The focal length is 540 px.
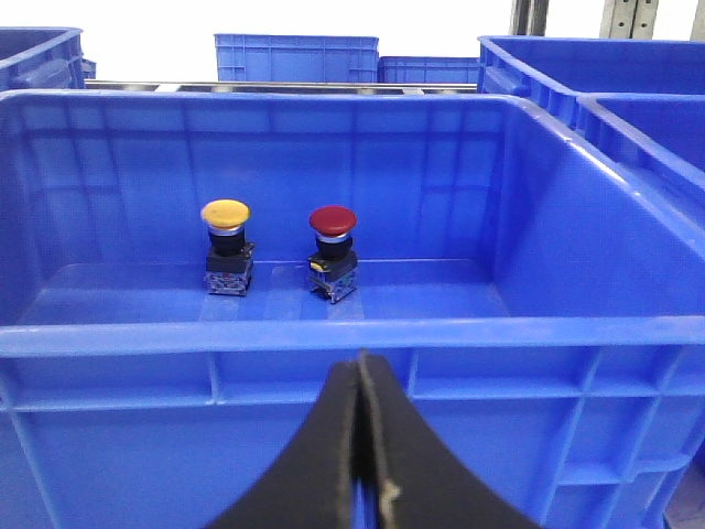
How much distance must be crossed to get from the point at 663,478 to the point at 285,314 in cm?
28.0

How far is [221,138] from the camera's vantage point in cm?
43.4

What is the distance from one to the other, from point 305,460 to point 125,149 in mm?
415

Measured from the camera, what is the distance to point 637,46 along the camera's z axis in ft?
2.379

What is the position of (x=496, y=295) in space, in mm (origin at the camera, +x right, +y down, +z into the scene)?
(119, 36, 461)

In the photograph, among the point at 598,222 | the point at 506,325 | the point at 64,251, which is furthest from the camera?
the point at 64,251

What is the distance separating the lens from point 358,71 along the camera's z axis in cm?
110.8

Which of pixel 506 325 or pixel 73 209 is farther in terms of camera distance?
pixel 73 209

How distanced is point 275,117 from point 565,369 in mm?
314

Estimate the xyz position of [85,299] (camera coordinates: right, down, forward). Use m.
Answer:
(-0.220, 0.037, 0.441)

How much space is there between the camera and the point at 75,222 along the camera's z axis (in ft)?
1.520

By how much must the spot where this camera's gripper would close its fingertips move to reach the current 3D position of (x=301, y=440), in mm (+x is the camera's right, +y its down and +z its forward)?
(-9, -3, -35)

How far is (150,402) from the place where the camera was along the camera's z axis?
180 mm

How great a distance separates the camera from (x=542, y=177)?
37.8cm

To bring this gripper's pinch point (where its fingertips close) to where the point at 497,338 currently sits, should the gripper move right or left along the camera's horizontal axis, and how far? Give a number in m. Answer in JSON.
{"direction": "right", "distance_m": 0.044}

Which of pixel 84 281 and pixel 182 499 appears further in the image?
pixel 84 281

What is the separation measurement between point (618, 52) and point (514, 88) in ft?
0.911

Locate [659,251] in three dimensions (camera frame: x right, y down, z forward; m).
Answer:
(0.140, -0.001, 0.252)

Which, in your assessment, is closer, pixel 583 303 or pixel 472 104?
pixel 583 303

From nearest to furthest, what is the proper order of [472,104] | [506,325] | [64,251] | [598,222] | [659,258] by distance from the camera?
1. [506,325]
2. [659,258]
3. [598,222]
4. [472,104]
5. [64,251]

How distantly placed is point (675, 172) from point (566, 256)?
0.249 feet

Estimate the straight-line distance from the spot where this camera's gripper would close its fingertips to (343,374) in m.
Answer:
0.015

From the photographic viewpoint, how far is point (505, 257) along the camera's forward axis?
45.0cm

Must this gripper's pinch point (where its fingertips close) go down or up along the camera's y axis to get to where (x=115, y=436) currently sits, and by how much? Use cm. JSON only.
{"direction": "down", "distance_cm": 3.2}

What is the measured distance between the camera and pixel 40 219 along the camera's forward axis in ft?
1.463

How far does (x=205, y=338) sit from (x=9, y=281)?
0.320 m

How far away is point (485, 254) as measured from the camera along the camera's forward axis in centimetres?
49.3
